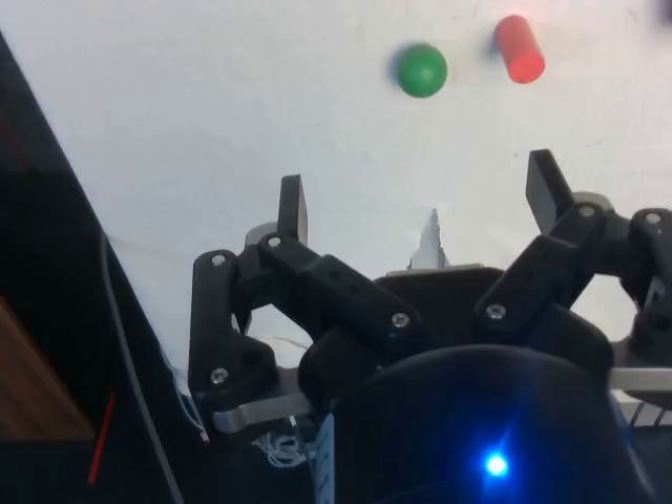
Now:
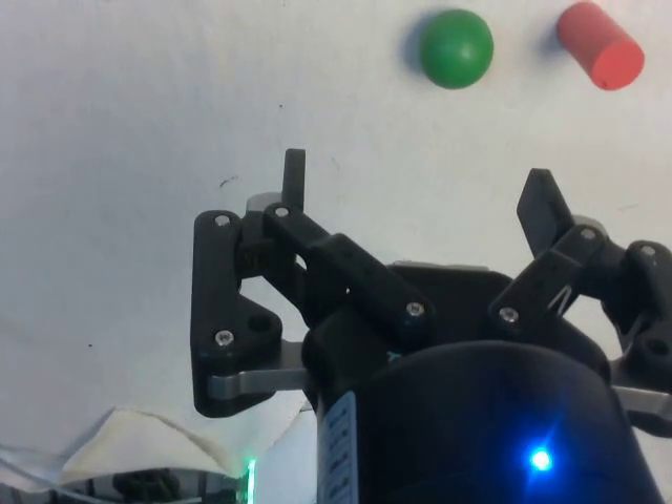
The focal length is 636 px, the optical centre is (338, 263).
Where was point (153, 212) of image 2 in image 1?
[253, 203]
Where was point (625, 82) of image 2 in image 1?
[534, 77]
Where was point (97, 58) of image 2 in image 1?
[198, 117]
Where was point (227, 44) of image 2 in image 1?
[275, 92]
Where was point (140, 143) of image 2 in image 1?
[235, 162]
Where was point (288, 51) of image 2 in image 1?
[315, 88]
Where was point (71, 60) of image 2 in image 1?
[184, 121]
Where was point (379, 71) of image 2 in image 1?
[379, 87]
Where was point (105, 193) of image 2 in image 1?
[220, 196]
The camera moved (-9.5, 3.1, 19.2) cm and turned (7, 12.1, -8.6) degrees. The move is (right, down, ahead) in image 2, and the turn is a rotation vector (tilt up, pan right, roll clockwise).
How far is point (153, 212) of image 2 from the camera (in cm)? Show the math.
Match in image 1: (253, 203)
Lens distortion: small
Corrected for the turn = (253, 203) rotated by (-7, -12.1, 8.6) degrees = (116, 257)
Disparity in y = 257 - 212 = 45 px
Pixels from centre = 257 - 263 = -6 px
Depth = (focal length · move down - pixels from centre · move ahead) / disparity = (636 · 3.1 - (-6) · 19.2) / 45 = (1971.6 - (-115.2)) / 45 = 2086.8 / 45 = 46.4 cm
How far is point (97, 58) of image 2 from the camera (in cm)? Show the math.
Match in image 1: (198, 117)
Lens distortion: small
Corrected for the turn = (198, 117) rotated by (-7, -12.1, 8.6) degrees = (73, 159)
Disparity in y = 159 - 58 = 101 px
Pixels from centre = 159 - 263 = -104 px
Depth = (focal length · move down - pixels from centre · move ahead) / disparity = (636 · 3.1 - (-104) · 19.2) / 101 = (1971.6 - (-1996.8)) / 101 = 3968.4 / 101 = 39.3 cm
